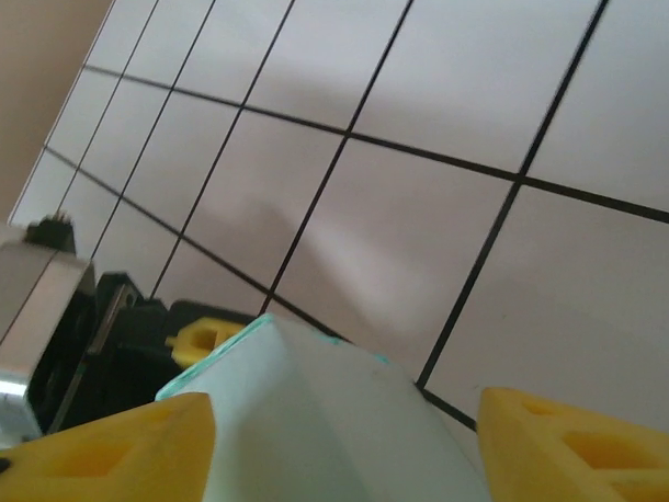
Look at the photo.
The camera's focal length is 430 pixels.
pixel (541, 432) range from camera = 69 millimetres
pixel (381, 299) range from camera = 206 millimetres
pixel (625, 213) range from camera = 160 millimetres
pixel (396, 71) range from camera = 236 millimetres
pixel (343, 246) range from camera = 226 millimetres
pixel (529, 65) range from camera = 195 millimetres
